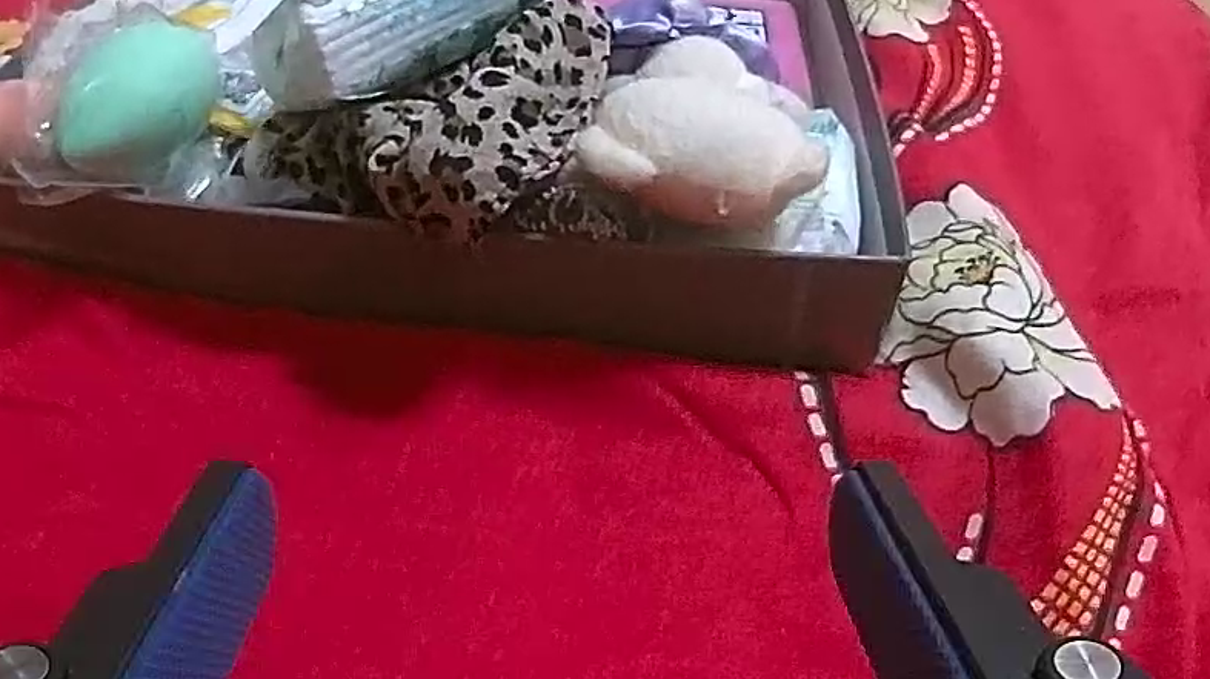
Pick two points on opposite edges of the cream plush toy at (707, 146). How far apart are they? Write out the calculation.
True size ≈ 5.1 cm
Endpoints: (617, 81), (786, 203)
Size in the image = √((786 − 617)² + (203 − 81)²) = 208 px
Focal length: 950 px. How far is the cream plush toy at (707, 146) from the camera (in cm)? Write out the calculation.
Distance = focal length × true size ÷ size in the image = 950 × 5.1 ÷ 208 = 23.3 cm
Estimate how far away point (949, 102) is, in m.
0.354
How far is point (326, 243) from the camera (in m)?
0.241
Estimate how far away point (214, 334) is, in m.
0.254
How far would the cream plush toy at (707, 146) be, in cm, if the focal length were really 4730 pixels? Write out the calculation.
Distance = focal length × true size ÷ size in the image = 4730 × 5.1 ÷ 208 = 116.0 cm
